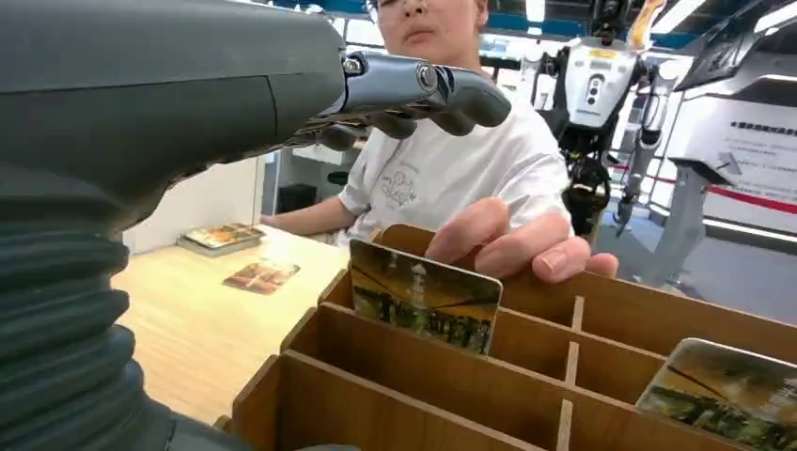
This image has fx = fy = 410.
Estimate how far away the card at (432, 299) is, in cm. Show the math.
True span ≈ 5.0 cm
Endpoints: (352, 276), (493, 317)
Apparent span = √((493 - 352)² + (317 - 276)²) = 147 px
Distance from the camera = focal length · true span / apparent span = 410 · 5.0 / 147 = 13.9 cm
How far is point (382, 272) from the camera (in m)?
0.136
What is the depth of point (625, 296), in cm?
16.6
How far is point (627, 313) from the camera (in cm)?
16.7
